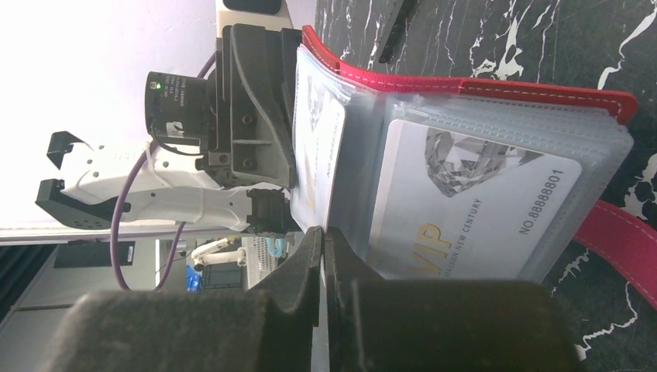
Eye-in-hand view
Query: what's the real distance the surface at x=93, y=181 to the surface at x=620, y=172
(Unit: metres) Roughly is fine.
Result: approx. 0.46 meters
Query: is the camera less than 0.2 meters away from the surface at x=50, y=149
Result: no
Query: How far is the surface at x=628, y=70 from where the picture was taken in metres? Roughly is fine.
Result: approx. 0.13 meters
